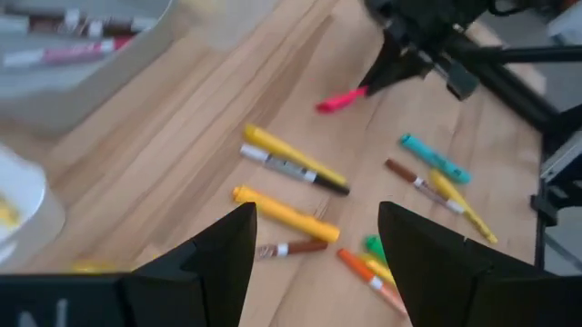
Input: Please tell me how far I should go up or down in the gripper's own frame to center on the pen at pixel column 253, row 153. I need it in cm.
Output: 4.2 centimeters down
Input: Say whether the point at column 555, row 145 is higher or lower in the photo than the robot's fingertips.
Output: Higher
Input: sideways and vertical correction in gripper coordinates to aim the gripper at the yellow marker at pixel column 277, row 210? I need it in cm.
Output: 2.7 centimeters to the left, 9.1 centimeters down
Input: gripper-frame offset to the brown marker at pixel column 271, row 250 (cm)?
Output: 3.3 centimeters to the left, 12.5 centimeters down, 15.2 centimeters forward
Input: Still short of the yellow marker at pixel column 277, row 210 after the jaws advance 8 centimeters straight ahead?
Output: Yes
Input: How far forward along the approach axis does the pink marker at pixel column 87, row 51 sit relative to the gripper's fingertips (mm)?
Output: 221 millimeters
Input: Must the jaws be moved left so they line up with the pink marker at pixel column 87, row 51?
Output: Yes
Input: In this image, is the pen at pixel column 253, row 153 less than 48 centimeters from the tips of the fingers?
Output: Yes
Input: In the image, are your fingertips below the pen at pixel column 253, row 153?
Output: Yes
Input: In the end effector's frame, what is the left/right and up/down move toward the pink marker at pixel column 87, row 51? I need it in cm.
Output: 22.0 centimeters to the left, 6.4 centimeters up
